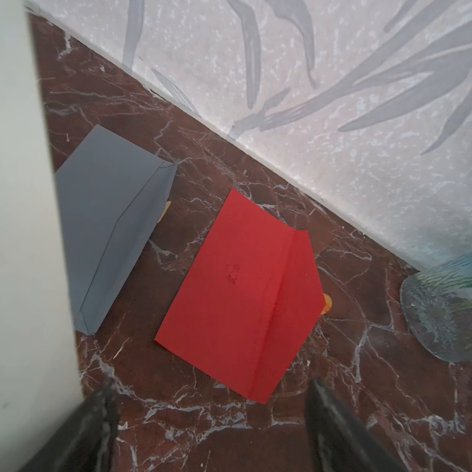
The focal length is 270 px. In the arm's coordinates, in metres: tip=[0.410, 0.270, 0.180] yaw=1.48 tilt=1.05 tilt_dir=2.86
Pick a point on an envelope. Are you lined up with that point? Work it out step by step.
Envelope: at (246, 307)
Going straight down, the gripper lands at: (147, 403)
Offset right in the image ≈ 0.100 m
Offset up in the image ≈ 0.092 m
Image right, in the arm's axes = (cos(yaw), sin(yaw)) = (cos(1.48), sin(1.48)) = (0.091, 0.996)
Image up, in the arm's axes = (-sin(yaw), cos(yaw)) = (-0.996, 0.091)
Move = offset right · image right + offset up · image up = 0.100 · (0.091, 0.996) + 0.092 · (-0.996, 0.091) = (-0.083, 0.108) m
Target = tip + move = (0.410, 0.270) + (-0.083, 0.108) = (0.327, 0.378) m
Distance to move = √((-0.083)² + 0.108²) = 0.136 m
Lined up (within 0.02 m)? 0.136 ≥ 0.02, so no
